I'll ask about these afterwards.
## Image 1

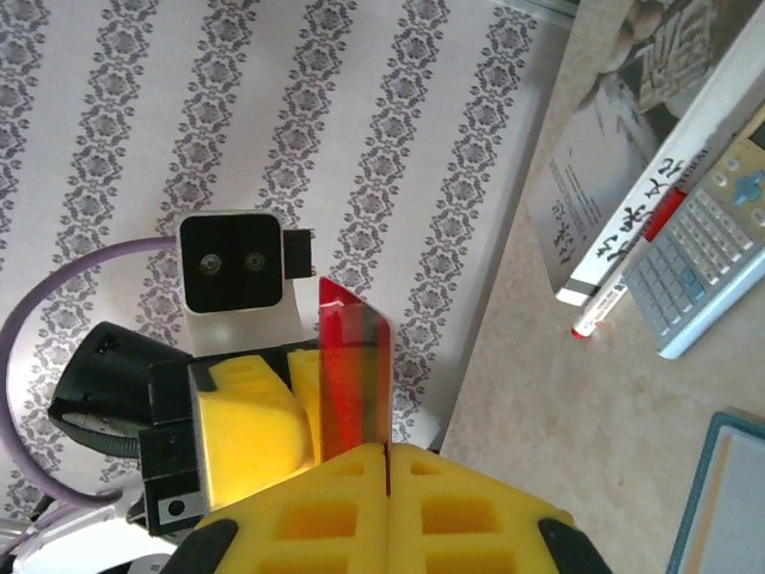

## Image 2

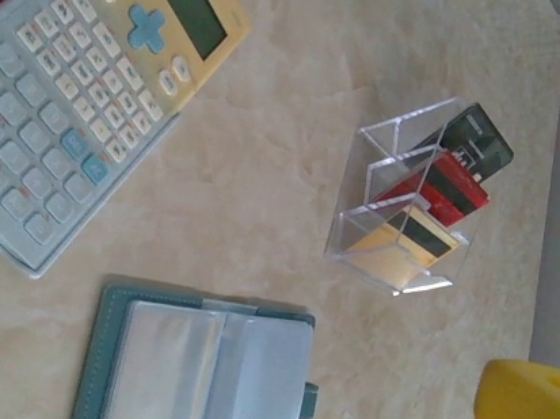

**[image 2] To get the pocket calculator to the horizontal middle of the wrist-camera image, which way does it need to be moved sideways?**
Right

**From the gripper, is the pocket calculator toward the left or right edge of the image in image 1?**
Right

